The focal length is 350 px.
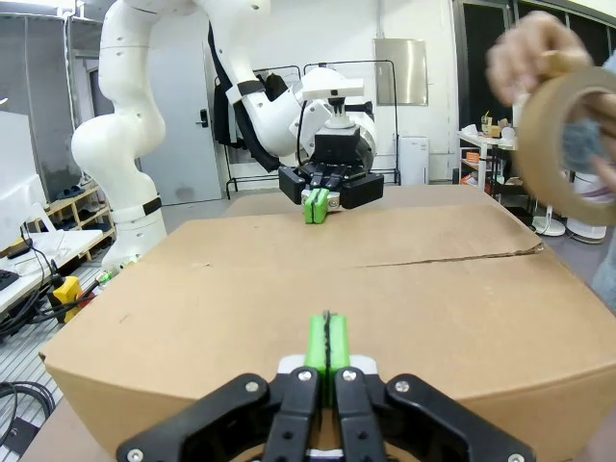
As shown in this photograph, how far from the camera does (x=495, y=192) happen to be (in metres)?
2.502

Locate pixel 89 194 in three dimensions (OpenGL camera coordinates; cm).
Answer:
(-218.5, 43.5, -293.6)

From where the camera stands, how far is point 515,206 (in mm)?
2593

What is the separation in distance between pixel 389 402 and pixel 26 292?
0.932 metres

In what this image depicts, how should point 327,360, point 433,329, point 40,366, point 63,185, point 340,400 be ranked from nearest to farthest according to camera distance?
point 340,400 < point 327,360 < point 433,329 < point 40,366 < point 63,185

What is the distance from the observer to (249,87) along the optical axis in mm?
543

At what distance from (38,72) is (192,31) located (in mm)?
1848

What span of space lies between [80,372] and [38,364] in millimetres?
563

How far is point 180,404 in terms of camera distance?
0.126 metres

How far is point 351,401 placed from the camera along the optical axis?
9.0cm

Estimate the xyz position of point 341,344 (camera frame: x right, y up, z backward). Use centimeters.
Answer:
(1.3, -4.0, -12.7)

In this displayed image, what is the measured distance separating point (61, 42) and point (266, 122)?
3.550 m

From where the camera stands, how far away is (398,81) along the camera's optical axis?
3662 mm

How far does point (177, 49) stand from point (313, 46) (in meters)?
1.605

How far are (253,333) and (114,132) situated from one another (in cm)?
57.1

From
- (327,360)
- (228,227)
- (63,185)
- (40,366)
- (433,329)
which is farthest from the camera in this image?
(63,185)

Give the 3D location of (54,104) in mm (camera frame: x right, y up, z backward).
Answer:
(-2481, 1309, -2510)

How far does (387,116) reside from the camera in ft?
12.559

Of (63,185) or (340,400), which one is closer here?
(340,400)

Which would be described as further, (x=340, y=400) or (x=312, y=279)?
(x=312, y=279)

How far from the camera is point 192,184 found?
406.6 centimetres

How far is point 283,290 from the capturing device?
20.4 cm

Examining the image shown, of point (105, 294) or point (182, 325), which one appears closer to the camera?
point (182, 325)
